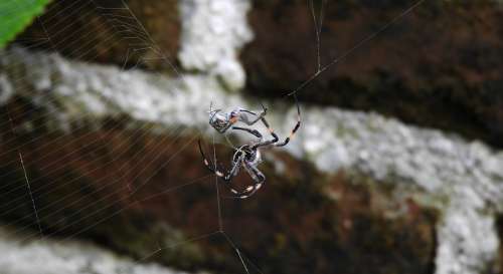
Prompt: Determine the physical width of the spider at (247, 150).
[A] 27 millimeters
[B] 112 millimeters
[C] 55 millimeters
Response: A

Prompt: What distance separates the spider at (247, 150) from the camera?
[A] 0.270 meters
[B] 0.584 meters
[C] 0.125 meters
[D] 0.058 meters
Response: A

